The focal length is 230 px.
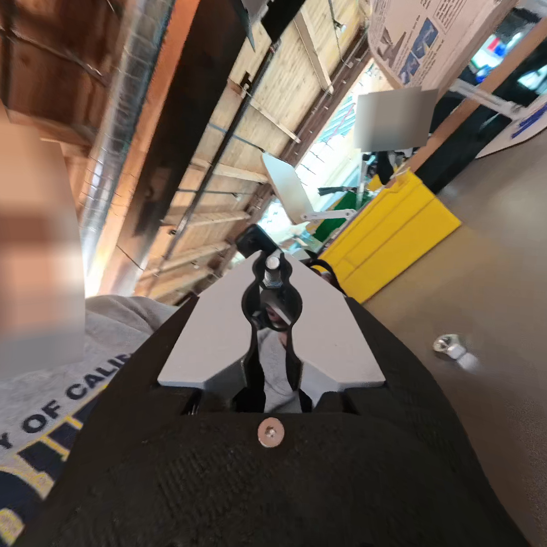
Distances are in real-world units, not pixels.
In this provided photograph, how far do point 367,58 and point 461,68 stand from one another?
6.54m

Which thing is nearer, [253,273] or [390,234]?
[253,273]

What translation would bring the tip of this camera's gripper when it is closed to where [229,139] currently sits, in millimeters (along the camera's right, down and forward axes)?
(-699, -2113, 3494)

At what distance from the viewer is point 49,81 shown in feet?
6.41

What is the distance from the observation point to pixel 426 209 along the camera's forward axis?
0.31m

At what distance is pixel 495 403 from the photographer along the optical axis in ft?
0.37

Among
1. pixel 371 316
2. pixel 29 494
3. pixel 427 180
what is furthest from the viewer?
pixel 427 180

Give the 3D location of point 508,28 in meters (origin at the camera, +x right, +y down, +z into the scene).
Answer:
(1.299, -1.352, 1.269)

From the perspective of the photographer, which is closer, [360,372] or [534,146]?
[360,372]

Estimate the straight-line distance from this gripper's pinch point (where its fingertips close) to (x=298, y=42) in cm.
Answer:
529.5

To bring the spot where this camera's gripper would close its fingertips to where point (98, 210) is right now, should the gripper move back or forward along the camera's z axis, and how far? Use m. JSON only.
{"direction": "forward", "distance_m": 2.069}

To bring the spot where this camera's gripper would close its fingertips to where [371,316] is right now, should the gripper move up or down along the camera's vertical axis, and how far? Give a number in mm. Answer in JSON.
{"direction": "down", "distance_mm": 29}

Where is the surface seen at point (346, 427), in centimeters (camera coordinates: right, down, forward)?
(1.6, 3.4, 5.1)

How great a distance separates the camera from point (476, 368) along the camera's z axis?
0.13 m

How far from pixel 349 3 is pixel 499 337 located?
6.44 meters

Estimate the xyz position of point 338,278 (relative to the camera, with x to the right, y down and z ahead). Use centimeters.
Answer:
(10.8, 0.8, 38.3)

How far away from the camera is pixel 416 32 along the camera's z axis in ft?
1.43

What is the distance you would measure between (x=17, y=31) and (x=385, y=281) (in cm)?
296.1

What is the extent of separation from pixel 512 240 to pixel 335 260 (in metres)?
0.20

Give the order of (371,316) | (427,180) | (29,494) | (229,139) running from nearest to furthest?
(371,316) < (29,494) < (427,180) < (229,139)

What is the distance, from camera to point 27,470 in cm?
19.0

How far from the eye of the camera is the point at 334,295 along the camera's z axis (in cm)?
9.7

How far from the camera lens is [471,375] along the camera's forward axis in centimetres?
13.3

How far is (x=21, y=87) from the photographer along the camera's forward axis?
1.85m

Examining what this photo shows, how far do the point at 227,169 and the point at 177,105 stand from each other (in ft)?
8.01

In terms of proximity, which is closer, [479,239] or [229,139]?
[479,239]

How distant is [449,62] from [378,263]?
0.37m
